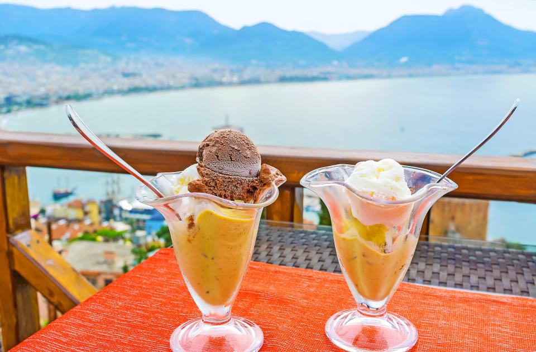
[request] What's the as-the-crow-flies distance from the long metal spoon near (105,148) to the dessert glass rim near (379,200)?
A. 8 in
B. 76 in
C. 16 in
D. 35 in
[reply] A.
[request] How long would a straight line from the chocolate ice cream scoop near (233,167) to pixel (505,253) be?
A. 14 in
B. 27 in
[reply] A.
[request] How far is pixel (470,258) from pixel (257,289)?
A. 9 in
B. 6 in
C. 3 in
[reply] A.
